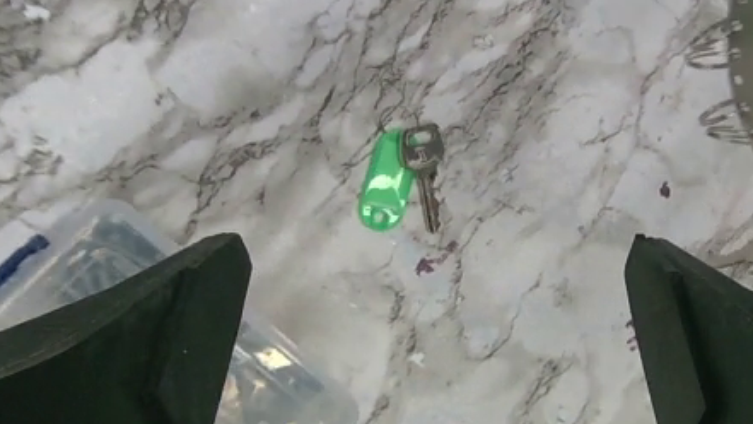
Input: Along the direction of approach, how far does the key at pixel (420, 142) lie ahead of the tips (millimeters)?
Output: 137 mm
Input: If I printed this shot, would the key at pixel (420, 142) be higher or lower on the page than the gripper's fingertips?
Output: higher
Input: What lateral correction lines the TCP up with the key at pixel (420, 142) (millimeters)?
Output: left: 15 mm
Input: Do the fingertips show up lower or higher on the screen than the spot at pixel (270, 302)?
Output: higher
